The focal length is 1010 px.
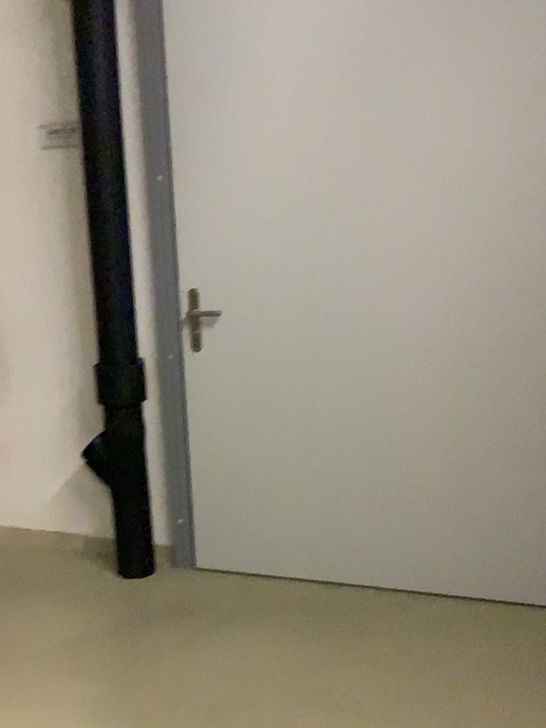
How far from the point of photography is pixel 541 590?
3445mm

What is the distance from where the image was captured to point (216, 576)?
3818 mm

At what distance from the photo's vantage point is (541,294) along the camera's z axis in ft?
10.7

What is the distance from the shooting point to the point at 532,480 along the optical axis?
11.2 feet

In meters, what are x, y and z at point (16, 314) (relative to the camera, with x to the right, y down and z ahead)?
(-1.04, -0.20, 4.07)

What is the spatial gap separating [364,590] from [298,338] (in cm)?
94

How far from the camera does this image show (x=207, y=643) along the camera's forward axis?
3.27m

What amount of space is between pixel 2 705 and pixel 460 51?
241 cm

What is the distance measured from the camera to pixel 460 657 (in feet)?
10.2

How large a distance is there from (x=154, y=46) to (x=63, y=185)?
2.14ft

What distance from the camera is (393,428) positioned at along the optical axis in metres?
3.53

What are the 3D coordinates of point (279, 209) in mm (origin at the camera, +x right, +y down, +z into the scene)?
(19, -529, 3510)

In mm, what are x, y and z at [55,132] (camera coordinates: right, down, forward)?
(-831, -880, 3859)

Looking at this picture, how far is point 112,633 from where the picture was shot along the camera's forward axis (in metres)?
3.36

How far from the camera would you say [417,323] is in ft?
11.2
